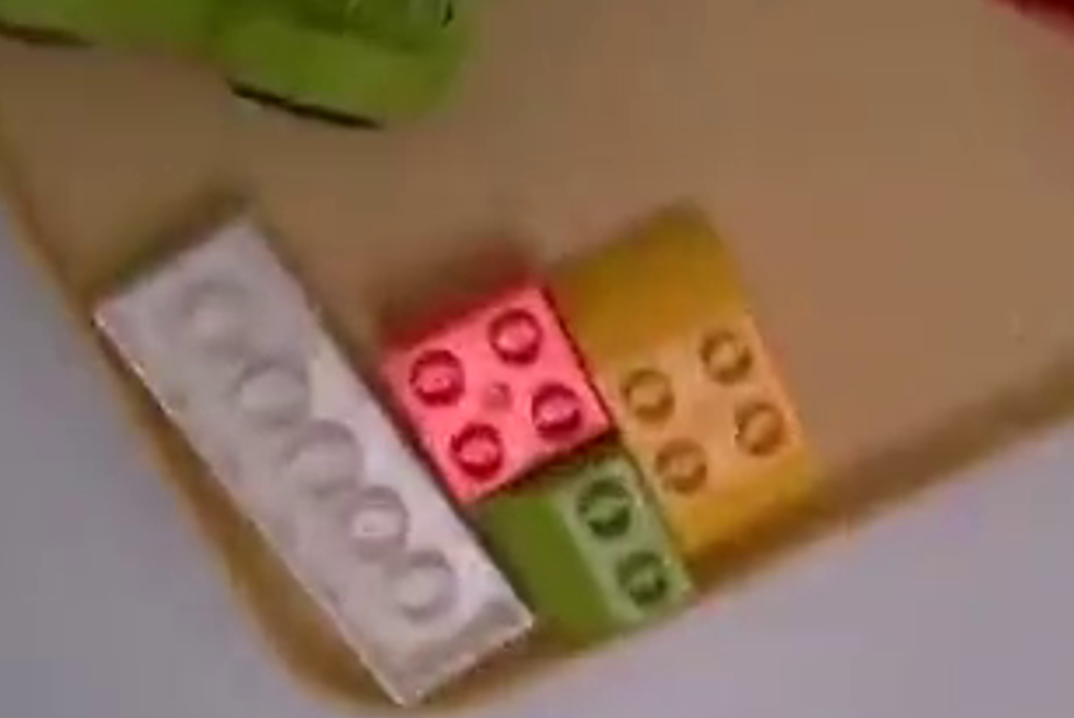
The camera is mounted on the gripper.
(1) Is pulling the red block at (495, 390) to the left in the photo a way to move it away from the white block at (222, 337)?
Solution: No
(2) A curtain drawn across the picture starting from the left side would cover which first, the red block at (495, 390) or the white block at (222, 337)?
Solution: The white block
